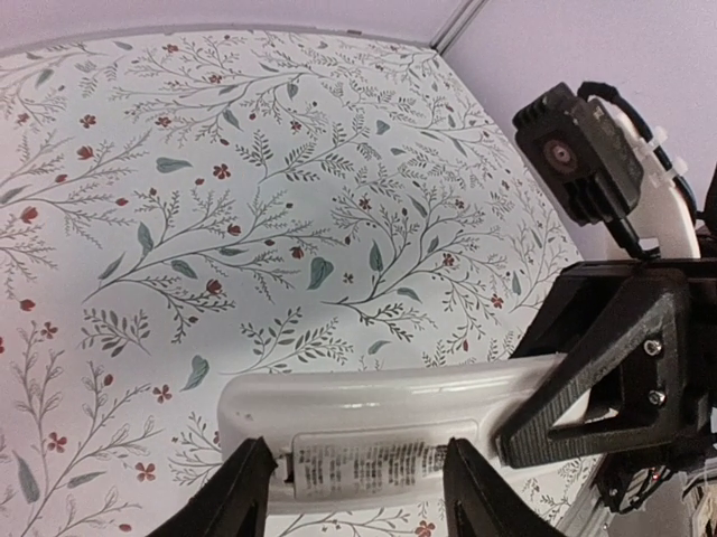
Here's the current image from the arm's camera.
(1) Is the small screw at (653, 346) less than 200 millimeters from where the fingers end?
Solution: Yes.
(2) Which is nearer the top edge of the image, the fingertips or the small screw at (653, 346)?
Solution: The small screw at (653, 346).
